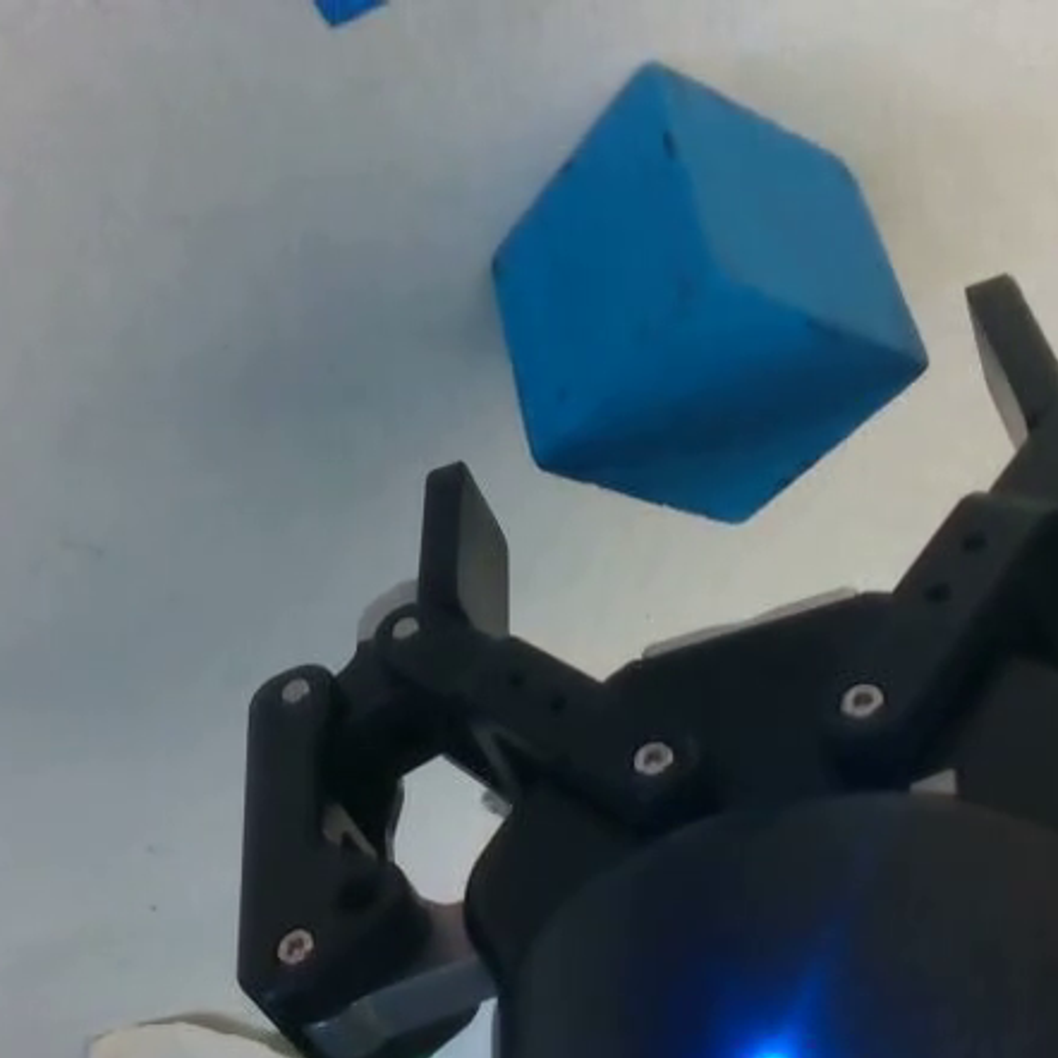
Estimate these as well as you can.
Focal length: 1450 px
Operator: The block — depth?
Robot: The depth of the block is 0.215 m.
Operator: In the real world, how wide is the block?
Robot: The width across the block works out to 0.067 m.
